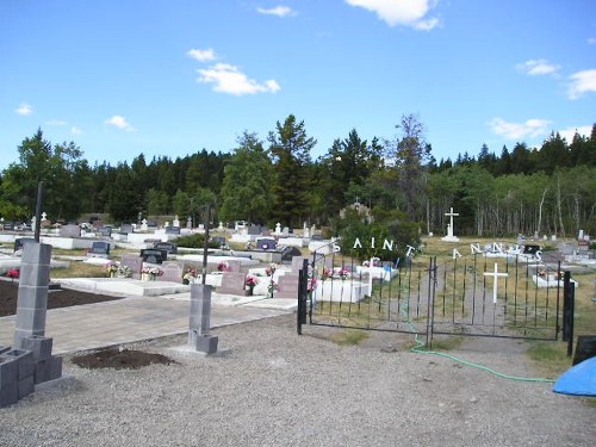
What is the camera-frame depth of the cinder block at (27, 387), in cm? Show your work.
Edges: (33, 376), (19, 399)
Actual size across the view ≈ 25.0 cm
Size in pixels = √((33 - 19)² + (399 - 376)²) = 27 px
Focal length ≈ 580 px
Distance = focal length · actual size / size in pixels = 580 · 25.0 / 27 = 537.0 cm
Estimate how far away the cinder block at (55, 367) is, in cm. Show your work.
Edges: (56, 355), (56, 378)
Actual size across the view ≈ 23.7 cm
Size in pixels = 378 - 355 = 23 px
Distance = focal length · actual size / size in pixels = 580 · 23.7 / 23 = 597.7 cm
